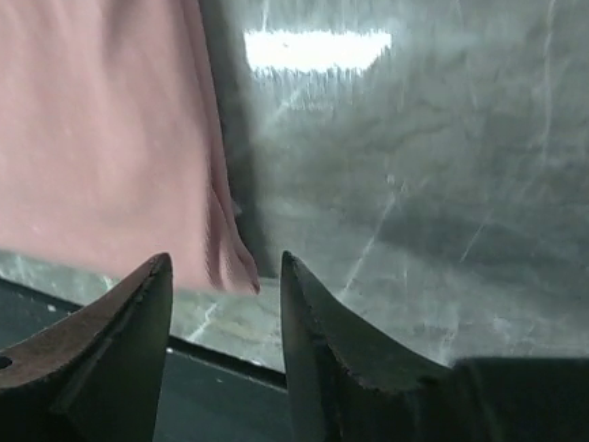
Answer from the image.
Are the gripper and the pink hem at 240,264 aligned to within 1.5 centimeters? No
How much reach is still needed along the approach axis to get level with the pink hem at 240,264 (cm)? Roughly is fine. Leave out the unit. 2
